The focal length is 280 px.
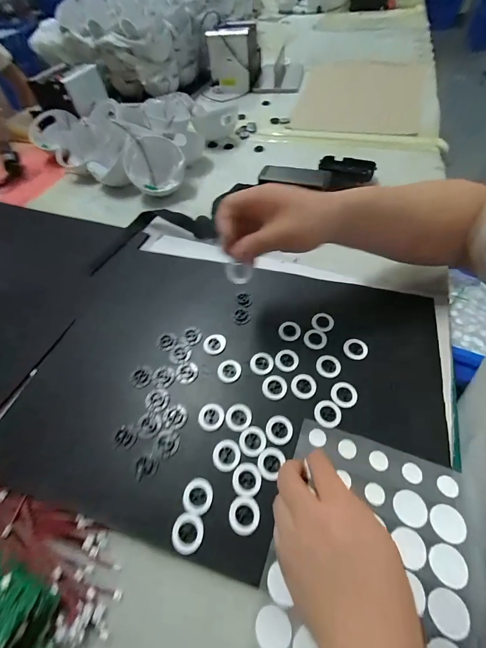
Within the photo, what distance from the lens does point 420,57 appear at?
102.1 centimetres

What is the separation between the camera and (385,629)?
204 mm

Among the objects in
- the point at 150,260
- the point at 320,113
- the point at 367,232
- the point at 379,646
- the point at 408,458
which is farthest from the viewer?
the point at 320,113

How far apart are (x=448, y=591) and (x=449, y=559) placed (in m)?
0.022

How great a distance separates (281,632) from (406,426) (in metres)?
0.214

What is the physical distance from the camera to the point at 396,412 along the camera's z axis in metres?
0.310

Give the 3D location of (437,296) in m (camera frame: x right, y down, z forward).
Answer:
(0.273, -0.039, 0.392)

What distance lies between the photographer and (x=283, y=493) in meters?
0.249

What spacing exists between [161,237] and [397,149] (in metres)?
0.564

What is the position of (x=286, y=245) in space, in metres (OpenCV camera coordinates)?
(0.045, -0.081, 0.287)

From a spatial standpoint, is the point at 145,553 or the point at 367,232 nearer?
the point at 145,553

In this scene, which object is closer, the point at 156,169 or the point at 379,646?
the point at 379,646

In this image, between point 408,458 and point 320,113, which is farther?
point 320,113

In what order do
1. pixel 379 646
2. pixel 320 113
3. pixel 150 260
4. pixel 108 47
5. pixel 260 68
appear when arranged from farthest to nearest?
pixel 320 113
pixel 260 68
pixel 108 47
pixel 150 260
pixel 379 646

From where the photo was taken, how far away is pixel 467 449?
278 mm

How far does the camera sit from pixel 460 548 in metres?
0.239

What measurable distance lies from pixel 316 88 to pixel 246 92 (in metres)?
0.278

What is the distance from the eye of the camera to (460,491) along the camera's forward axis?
0.261 meters

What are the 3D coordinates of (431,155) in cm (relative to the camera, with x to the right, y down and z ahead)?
(41.0, -36.7, 60.8)

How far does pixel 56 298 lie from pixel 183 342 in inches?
10.38

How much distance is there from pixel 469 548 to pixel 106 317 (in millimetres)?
545

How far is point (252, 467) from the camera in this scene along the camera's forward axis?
0.285 m

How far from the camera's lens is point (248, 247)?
28.2cm
